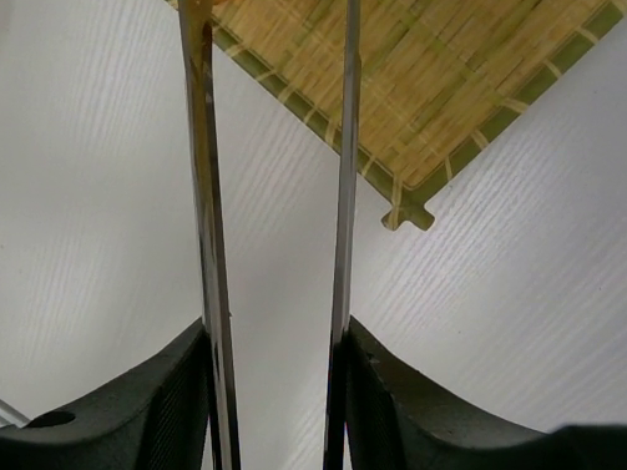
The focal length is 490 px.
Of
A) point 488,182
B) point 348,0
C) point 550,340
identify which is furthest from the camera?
point 550,340

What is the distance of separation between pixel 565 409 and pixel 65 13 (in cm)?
35.0

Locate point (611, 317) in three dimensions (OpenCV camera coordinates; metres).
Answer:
(0.147, 0.041, 0.246)

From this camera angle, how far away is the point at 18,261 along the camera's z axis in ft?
1.12

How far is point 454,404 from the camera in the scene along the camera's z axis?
83 mm

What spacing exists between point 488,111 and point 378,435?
17.4 cm

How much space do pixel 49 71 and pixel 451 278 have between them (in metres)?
0.26

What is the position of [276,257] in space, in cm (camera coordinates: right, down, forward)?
(-2.2, 1.3, 28.3)

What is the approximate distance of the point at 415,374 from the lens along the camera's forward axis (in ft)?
0.32

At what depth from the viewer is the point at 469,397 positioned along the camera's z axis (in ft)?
0.93

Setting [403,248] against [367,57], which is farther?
[403,248]

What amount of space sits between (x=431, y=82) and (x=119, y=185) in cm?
18.9

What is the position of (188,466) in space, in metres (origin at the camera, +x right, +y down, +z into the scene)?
(-0.026, 0.048, 0.097)

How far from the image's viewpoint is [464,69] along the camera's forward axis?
21.8 cm

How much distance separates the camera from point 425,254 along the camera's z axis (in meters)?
0.26

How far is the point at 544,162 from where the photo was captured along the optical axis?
229 millimetres

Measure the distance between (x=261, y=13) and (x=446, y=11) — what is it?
8.4 centimetres

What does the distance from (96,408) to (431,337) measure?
8.93 inches

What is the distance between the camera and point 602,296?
0.798 feet

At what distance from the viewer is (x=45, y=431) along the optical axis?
0.193 feet

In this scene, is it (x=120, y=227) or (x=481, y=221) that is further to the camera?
(x=120, y=227)

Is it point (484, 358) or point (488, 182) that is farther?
point (484, 358)

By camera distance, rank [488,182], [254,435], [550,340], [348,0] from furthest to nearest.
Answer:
[254,435], [550,340], [488,182], [348,0]
